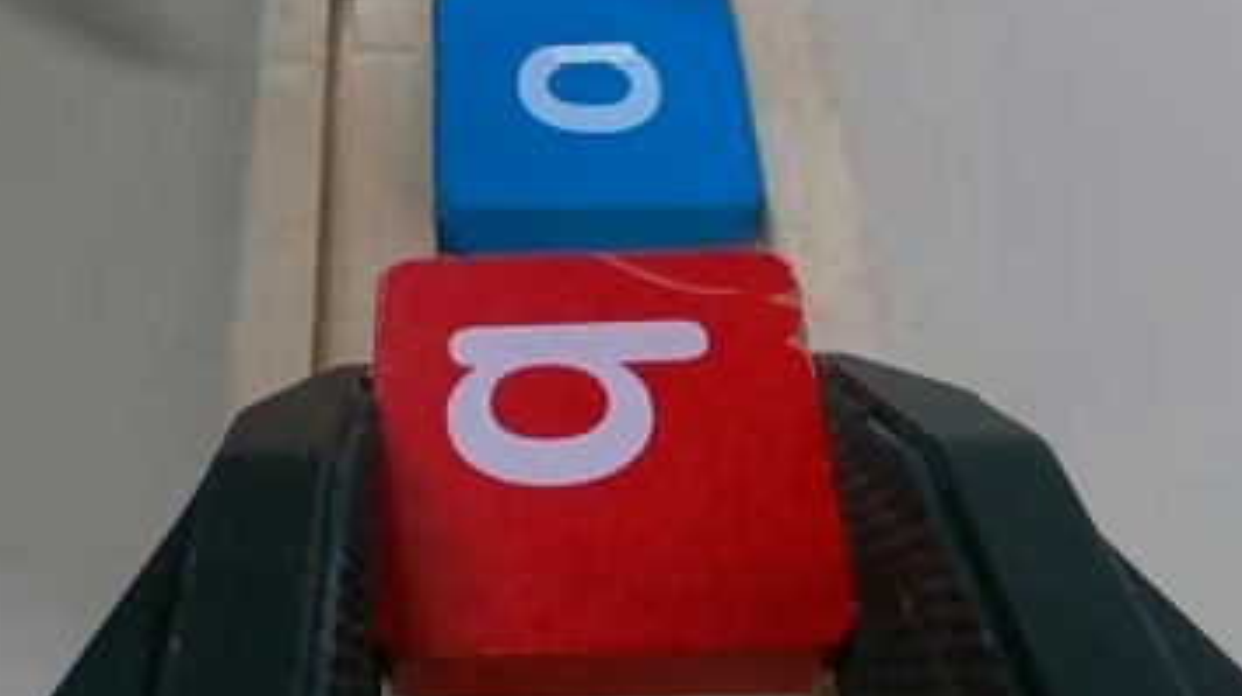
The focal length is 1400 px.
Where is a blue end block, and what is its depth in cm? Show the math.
Position in the image: (596, 134)
Edge pixels: (435, 117), (750, 117)
Size in the image = 750 − 435 = 315 px
Real size ≈ 3.0 cm
Depth = focal length × real size / size in the image = 1400 × 3.0 / 315 = 13.3 cm
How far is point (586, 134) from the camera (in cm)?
13.2
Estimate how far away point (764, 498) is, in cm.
9.0
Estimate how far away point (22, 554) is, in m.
0.12
